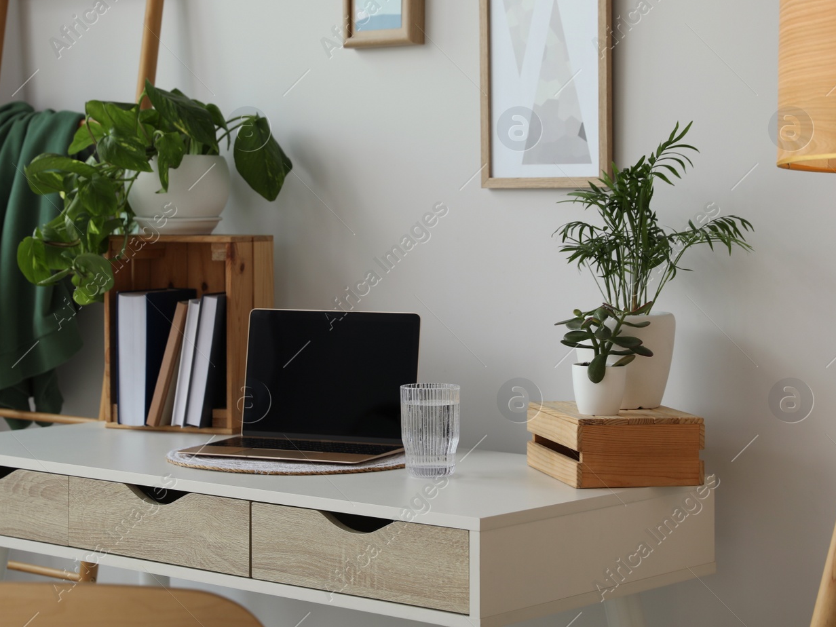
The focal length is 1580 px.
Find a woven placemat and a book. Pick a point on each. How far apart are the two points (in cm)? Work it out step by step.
Woven placemat: at (283, 464), depth: about 236.1 cm
Book: at (207, 361), depth: about 264.0 cm
Gap in the image plane: about 19.9 cm
Depth gap = 264.0 - 236.1 = 27.9 cm
Straight-line distance = sqrt(gap in the image plane^2 + depth gap^2) = sqrt(19.9^2 + 27.9^2) = 34.3 cm
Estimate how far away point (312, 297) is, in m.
2.78
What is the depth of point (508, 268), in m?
2.58
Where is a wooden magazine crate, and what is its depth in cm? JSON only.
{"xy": [204, 277], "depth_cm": 281.1}
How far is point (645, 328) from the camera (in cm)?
229.0
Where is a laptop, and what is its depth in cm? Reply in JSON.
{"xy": [322, 386], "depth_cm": 251.7}
